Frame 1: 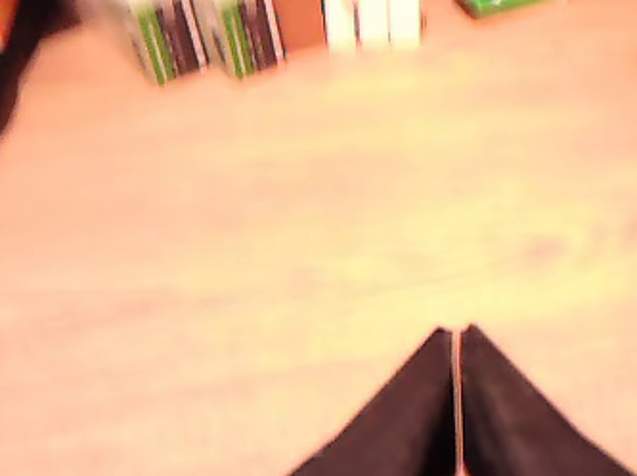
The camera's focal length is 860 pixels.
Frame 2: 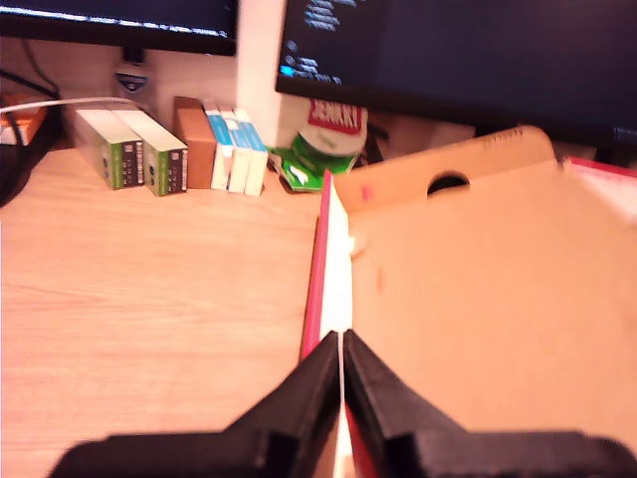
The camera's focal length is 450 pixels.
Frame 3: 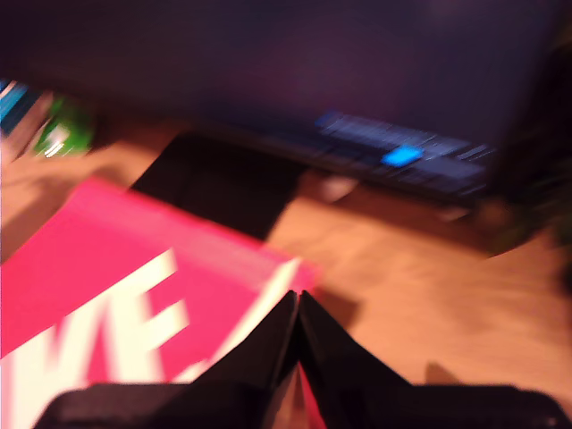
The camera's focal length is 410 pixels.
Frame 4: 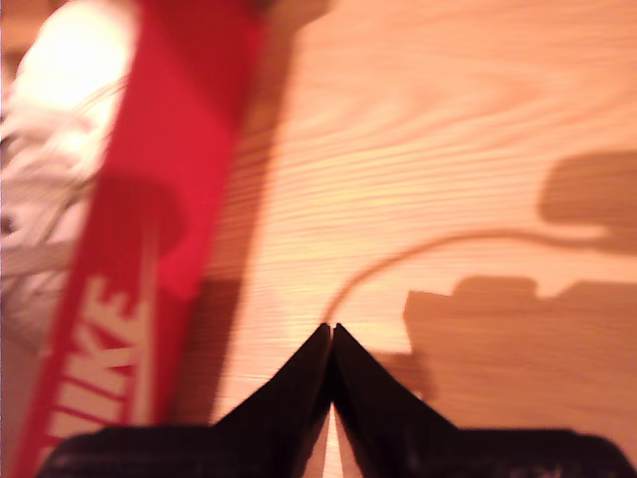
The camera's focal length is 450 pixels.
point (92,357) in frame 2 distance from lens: 293 millimetres
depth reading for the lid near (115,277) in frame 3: 292 millimetres
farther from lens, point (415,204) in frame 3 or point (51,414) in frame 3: Point (415,204) in frame 3
